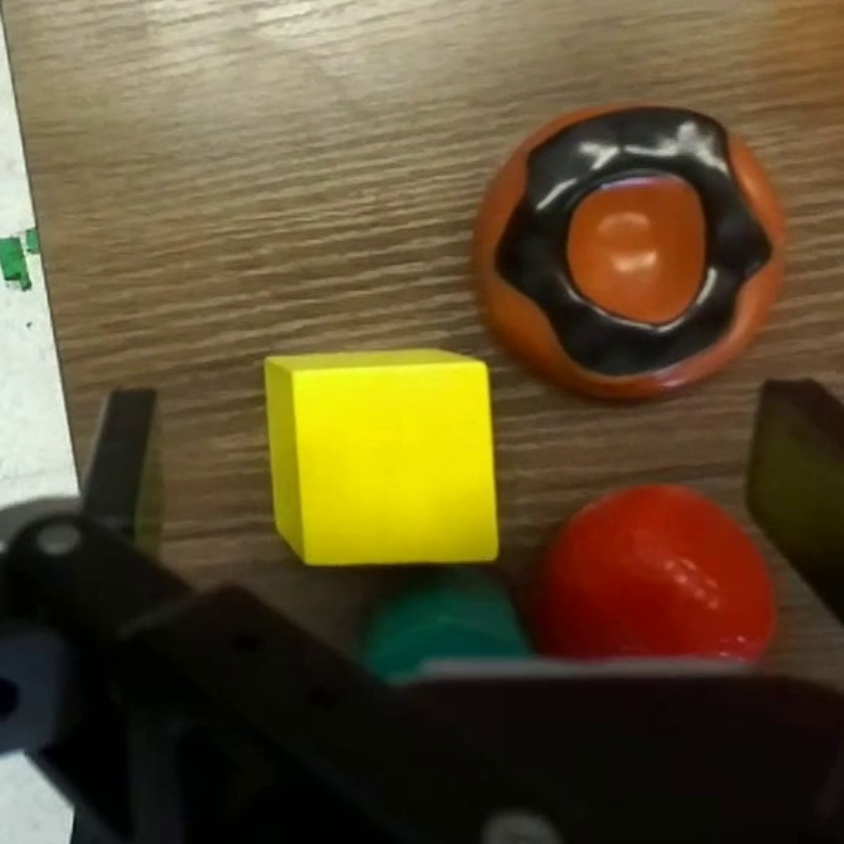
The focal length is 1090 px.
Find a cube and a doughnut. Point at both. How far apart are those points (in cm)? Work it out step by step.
Cube: at (392, 472), depth: about 21.8 cm
Doughnut: at (742, 219), depth: about 20.8 cm
Offset across the image: about 8.2 cm
Depth offset = 21.8 - 20.8 = 1.0 cm
Total distance = sqrt(offset across the image^2 + depth offset^2) = sqrt(8.2^2 + 1.0^2) = 8.3 cm
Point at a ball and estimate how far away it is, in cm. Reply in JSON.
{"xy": [660, 578], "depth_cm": 20.5}
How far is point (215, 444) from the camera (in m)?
0.25
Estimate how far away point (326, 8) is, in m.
0.24
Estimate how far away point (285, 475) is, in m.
0.23
